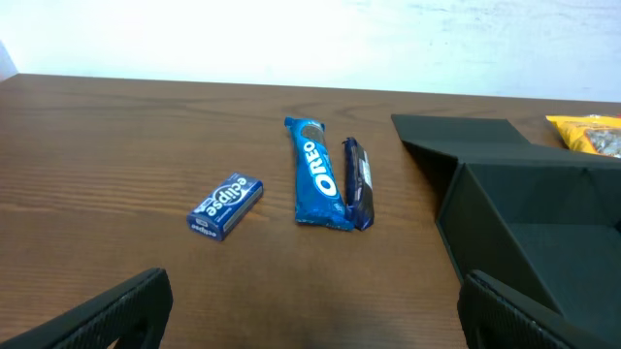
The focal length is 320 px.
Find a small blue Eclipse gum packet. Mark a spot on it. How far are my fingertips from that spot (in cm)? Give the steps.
Where the fingertips would meet: pixel (310, 286), depth ≈ 9.5 cm
Small blue Eclipse gum packet: pixel (216, 214), depth ≈ 29.6 cm
Forward = object depth - fingertip depth = 29.6 - 9.5 = 20.1 cm
Right of the fingertips ≈ -9.0 cm
Down from the fingertips ≈ 0.4 cm
Total distance = √(forward² + right² + down²) = √(20.1² + (-9.0)² + 0.4²) = 22.0 cm
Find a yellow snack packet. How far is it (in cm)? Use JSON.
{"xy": [589, 132], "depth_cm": 44.8}
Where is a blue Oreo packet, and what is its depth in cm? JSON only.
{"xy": [320, 207], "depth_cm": 30.0}
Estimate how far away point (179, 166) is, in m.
0.389
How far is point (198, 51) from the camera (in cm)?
58.8
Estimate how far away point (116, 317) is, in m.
0.071
